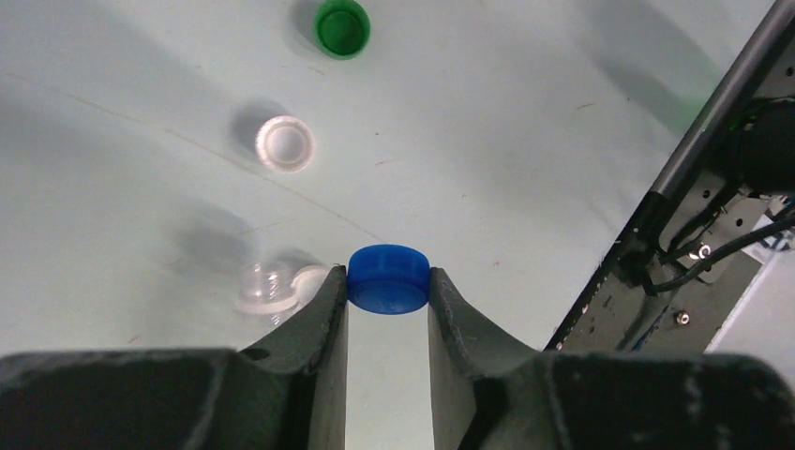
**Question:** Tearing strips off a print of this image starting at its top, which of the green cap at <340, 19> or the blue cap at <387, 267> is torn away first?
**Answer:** the green cap

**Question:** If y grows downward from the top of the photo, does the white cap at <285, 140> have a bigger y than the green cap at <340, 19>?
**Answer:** yes

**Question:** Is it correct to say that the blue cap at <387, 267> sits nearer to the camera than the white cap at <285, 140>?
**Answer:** yes

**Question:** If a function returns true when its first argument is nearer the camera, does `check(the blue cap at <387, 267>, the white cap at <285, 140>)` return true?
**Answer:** yes

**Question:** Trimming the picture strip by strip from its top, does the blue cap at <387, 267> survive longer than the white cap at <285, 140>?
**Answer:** yes

